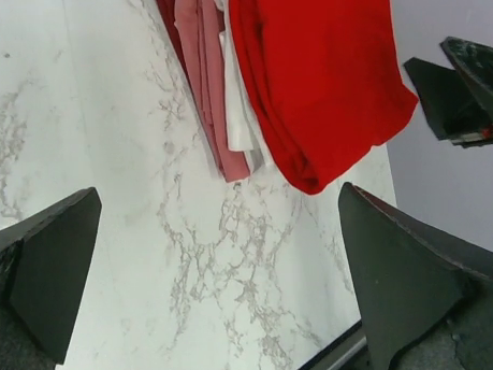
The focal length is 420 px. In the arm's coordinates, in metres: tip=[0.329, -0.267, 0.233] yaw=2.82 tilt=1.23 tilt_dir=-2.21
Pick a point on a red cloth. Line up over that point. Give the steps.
Red cloth: pixel (315, 46)
Going straight down, the gripper lands at: (22, 222)
Offset right in the image ~ 0.209 m
Offset up in the image ~ 0.163 m
Image right, in the arm's axes = (cos(yaw), sin(yaw)) = (cos(2.82), sin(2.82)) = (-0.949, 0.316)
Image up, in the arm's axes = (-sin(yaw), cos(yaw)) = (-0.316, -0.949)
Move = offset right * image right + offset up * image up = 0.209 * (-0.949, 0.316) + 0.163 * (-0.316, -0.949) = (-0.250, -0.089) m
Target = tip + move = (0.329, -0.267) + (-0.250, -0.089) = (0.079, -0.356) m
Length of the move = sqrt((-0.250)**2 + (-0.089)**2) = 0.265 m
Lined up to begin with (within 0.02 m)? 0.265 >= 0.02, so no
